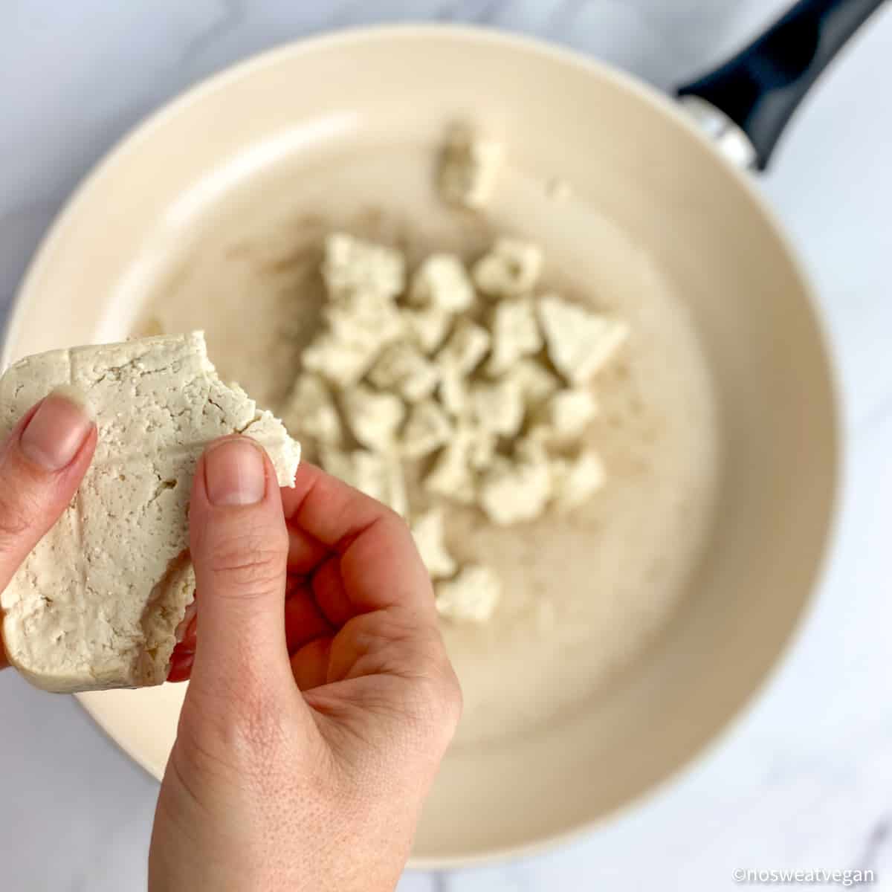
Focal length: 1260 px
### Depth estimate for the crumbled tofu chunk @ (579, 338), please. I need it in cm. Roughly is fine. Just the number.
39

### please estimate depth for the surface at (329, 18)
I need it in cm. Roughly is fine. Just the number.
40

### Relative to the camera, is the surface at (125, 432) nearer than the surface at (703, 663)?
yes

